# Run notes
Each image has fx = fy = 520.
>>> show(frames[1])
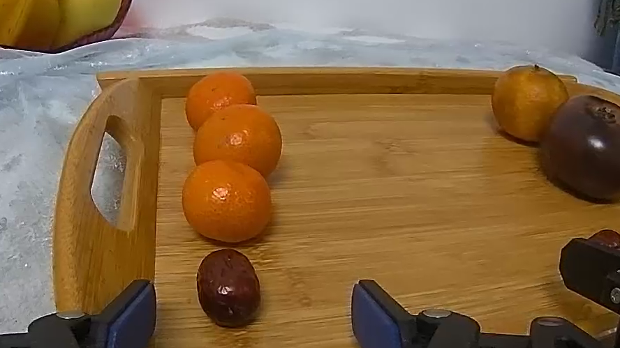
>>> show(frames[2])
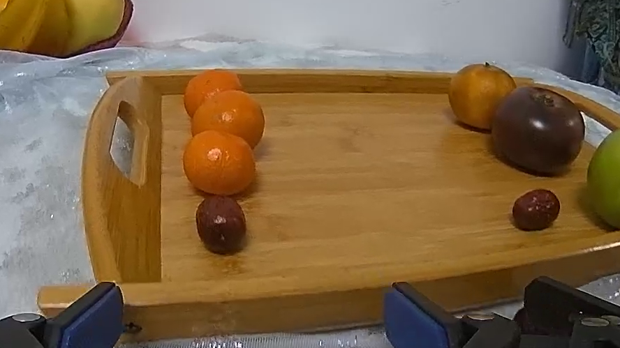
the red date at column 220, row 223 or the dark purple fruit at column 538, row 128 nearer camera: red date
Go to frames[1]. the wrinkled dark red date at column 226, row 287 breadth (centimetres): 2
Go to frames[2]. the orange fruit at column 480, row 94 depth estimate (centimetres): 34
